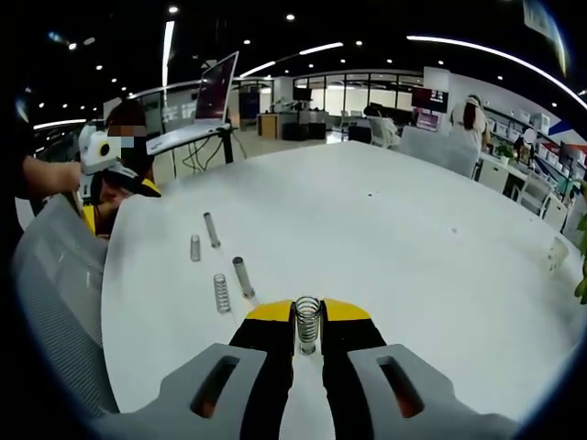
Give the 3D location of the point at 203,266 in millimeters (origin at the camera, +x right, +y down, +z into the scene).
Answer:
(-140, 71, 247)

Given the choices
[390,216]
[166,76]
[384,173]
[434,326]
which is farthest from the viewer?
[166,76]

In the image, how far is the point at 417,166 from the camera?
27.70 inches

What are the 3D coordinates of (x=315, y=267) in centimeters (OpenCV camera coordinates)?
(1.9, 6.8, 25.3)

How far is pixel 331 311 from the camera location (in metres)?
0.09

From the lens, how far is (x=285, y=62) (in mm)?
4605

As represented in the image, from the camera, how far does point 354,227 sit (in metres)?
0.33

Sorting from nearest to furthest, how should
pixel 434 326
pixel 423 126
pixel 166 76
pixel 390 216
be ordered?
pixel 434 326 < pixel 390 216 < pixel 423 126 < pixel 166 76

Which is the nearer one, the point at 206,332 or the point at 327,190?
the point at 206,332

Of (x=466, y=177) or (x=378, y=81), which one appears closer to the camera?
(x=466, y=177)

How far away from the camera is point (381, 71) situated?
4109mm

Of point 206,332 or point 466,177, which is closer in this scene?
point 206,332

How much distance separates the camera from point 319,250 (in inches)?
11.08

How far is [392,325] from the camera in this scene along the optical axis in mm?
170

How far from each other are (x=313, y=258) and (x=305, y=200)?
0.574 feet

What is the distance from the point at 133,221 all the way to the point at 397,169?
842 mm

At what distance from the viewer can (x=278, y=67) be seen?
4.80m

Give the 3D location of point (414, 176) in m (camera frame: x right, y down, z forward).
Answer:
(0.390, -0.138, 0.581)

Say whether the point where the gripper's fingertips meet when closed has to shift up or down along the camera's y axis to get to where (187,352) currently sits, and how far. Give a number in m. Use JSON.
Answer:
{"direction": "down", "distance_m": 0.078}

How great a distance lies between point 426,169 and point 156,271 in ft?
3.00

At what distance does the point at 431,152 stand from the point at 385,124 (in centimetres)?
174.6

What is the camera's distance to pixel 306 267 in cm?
25.3

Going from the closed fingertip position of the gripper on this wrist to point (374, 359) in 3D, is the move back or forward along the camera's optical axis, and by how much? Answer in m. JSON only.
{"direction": "back", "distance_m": 0.077}

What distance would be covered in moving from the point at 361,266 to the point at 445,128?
324.7 cm

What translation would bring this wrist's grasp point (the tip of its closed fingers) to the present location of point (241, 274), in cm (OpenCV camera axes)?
(-6.6, -0.1, 6.4)

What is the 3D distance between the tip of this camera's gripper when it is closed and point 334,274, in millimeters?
122

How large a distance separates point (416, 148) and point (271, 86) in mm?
5813
